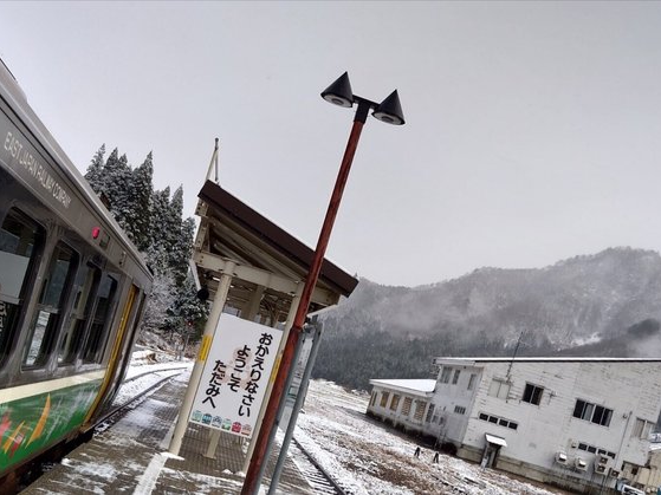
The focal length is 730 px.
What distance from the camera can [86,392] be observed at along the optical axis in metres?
9.58

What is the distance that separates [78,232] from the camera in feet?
20.4

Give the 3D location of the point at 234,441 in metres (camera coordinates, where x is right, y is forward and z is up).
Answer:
(-2.07, 16.01, -4.22)

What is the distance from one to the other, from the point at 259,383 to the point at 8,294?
6.69 meters

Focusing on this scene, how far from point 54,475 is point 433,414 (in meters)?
36.3

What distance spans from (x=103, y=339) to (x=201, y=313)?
5533 centimetres

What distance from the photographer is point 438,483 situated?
2244 cm

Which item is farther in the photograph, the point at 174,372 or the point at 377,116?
the point at 174,372

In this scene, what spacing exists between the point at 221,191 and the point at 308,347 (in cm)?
410

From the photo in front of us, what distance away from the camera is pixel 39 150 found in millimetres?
4767

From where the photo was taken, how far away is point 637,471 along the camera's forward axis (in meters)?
37.2

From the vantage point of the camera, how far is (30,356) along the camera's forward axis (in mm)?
5917

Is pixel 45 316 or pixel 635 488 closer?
pixel 45 316

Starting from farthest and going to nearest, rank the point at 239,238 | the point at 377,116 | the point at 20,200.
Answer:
the point at 239,238, the point at 377,116, the point at 20,200

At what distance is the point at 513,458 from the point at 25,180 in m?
35.4

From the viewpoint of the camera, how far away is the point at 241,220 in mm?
11256

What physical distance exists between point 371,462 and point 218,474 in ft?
38.7

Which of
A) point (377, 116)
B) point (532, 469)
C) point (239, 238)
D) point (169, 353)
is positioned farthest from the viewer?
point (169, 353)

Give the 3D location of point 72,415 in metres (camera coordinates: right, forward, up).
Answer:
(-3.07, 8.92, -2.01)

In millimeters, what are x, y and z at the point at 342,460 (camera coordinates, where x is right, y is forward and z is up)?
(333, 20188, -5889)

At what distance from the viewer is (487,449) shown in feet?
116

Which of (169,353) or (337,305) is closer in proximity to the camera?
(337,305)

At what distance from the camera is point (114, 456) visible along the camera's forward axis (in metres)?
10.7
